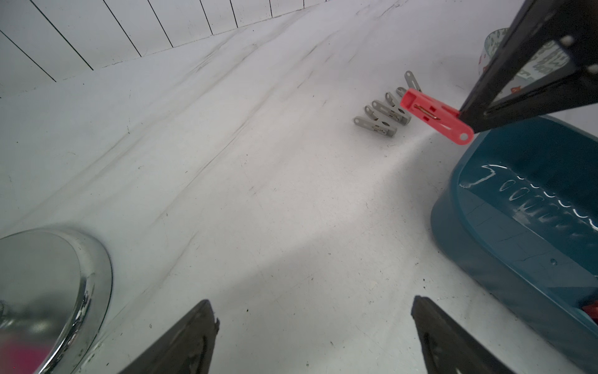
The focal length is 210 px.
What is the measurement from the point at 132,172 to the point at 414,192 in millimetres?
328

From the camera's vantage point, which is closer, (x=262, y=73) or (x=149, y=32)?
(x=262, y=73)

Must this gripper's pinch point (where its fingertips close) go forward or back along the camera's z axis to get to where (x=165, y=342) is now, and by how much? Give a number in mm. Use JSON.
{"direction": "back", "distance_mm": 27}

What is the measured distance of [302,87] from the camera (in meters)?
0.32

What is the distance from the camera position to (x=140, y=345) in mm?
172

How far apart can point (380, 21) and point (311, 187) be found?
0.36 metres

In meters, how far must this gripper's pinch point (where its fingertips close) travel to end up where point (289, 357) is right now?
0.11

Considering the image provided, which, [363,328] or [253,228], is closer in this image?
[363,328]

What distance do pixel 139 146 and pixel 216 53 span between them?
0.649 ft

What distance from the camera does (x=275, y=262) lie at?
0.20 m

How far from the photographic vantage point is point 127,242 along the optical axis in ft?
0.69

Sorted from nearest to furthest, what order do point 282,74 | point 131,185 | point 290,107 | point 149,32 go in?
point 131,185 < point 290,107 < point 282,74 < point 149,32

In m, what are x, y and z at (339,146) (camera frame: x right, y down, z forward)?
(0.039, -0.047, 0.264)

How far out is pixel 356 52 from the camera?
353 millimetres

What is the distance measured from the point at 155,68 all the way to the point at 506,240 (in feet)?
1.70

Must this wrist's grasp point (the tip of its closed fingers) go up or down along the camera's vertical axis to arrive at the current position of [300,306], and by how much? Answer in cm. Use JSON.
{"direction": "down", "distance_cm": 4.8}

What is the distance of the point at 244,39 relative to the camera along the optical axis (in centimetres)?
37.5

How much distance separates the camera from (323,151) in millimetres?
260

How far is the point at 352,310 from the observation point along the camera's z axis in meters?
0.18

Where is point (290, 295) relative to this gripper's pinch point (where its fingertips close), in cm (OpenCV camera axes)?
(-1.6, 4.1, 9.4)

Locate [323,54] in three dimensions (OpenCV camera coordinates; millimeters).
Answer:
(25, -209, 353)

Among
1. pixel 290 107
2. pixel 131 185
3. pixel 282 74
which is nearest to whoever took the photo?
pixel 131 185

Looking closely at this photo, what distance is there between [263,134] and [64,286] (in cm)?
22.5

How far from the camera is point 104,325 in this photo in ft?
0.59

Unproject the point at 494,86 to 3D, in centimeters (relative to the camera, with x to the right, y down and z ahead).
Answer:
(9.0, -4.6, 10.2)

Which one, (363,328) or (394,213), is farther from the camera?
(394,213)

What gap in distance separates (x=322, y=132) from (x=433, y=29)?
312mm
